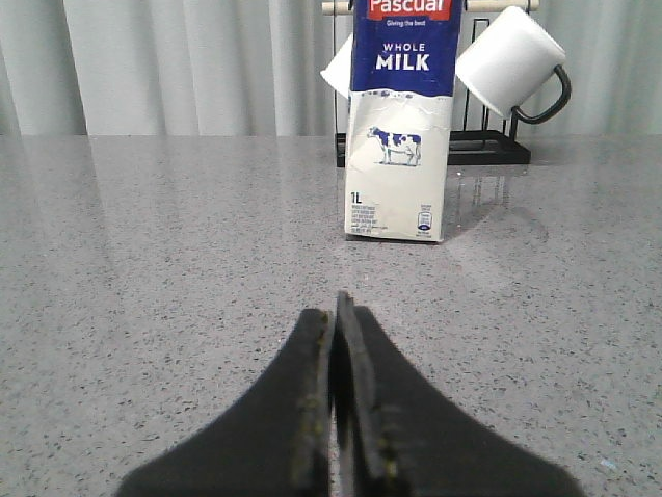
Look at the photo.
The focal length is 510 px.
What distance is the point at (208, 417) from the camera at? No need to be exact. Roughly 23 cm.
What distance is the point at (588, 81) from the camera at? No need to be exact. Roughly 74 cm.
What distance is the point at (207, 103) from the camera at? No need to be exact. Roughly 75 cm.
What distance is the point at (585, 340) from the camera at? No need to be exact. Roughly 27 cm.
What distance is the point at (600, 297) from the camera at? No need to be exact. Roughly 31 cm.
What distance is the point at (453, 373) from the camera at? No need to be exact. Roughly 25 cm.
